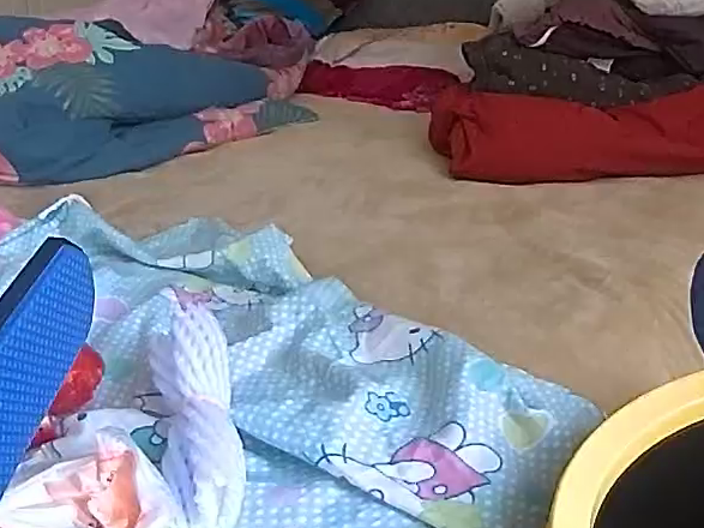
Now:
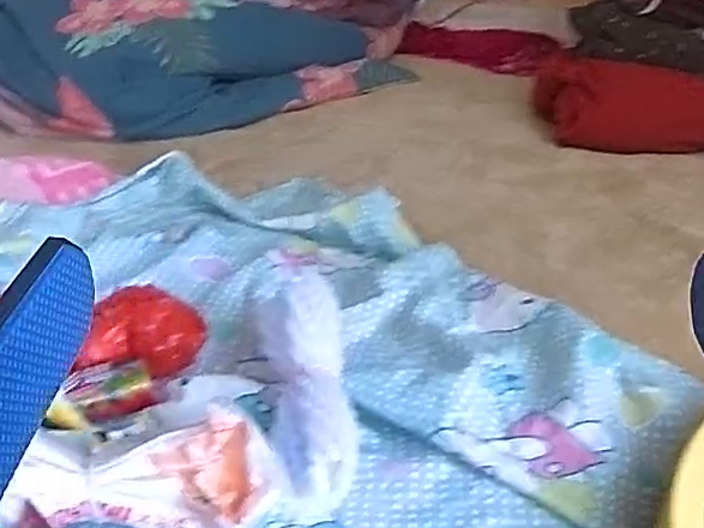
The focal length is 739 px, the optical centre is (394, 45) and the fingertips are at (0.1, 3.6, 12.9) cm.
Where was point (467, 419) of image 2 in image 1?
[352, 445]
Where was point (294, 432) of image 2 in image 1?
[183, 461]
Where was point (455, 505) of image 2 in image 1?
out of view
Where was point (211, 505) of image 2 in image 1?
out of view
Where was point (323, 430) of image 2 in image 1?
[207, 458]
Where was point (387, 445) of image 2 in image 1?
[277, 473]
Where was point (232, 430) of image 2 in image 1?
[120, 459]
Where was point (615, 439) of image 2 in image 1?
[501, 461]
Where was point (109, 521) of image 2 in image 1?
out of view
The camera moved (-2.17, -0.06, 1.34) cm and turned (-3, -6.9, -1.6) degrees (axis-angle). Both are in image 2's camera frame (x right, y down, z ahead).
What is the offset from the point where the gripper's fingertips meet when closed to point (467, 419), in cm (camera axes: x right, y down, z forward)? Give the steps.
Match in image 1: (352, 445)
Lens distortion: too large to triangulate
Estimated depth ~ 33.2 cm
Right of the camera ~ 3.6 cm
Down from the camera ~ 18.6 cm
Offset = (right, down, depth) - fingertips = (3.6, 18.6, 33.2) - (0.1, 3.6, 12.9) = (3.5, 15.0, 20.3) cm
Would closing now pinch that exact spot? no
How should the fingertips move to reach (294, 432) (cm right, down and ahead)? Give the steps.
Match in image 1: (183, 461)
Lens distortion: too large to triangulate
Estimated depth ~ 30.9 cm
Right of the camera ~ -4.7 cm
Down from the camera ~ 18.1 cm
Offset = (right, down, depth) - fingertips = (-4.7, 18.1, 30.9) - (0.1, 3.6, 12.9) = (-4.8, 14.5, 18.0) cm
Would closing now pinch that exact spot? no
